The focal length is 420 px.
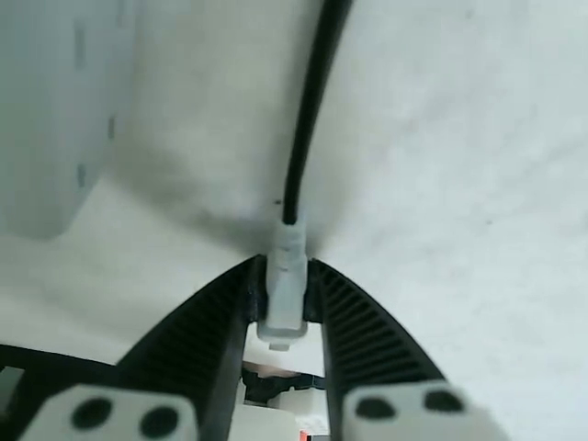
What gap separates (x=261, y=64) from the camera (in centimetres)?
7.5

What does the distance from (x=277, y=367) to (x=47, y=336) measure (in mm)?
120

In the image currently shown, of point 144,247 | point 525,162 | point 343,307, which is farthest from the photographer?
point 144,247

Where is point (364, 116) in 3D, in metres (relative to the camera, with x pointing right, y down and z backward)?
(0.015, -0.019, -0.081)

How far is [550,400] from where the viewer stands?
20.4 cm

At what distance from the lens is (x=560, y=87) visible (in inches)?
2.79

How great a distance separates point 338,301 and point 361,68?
60 mm

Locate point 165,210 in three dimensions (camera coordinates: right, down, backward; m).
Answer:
(-0.034, -0.001, -0.114)

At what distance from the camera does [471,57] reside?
6.9 centimetres

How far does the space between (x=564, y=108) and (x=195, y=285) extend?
0.390 ft

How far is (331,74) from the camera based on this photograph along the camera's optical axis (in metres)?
0.075

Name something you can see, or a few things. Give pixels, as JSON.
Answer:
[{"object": "white block", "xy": [55, 120]}]

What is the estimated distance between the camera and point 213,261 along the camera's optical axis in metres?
0.133

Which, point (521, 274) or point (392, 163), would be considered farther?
point (521, 274)

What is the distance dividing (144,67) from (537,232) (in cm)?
9.6

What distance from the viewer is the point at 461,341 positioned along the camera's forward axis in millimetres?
160

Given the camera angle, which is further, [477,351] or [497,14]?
[477,351]

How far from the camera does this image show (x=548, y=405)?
211 mm
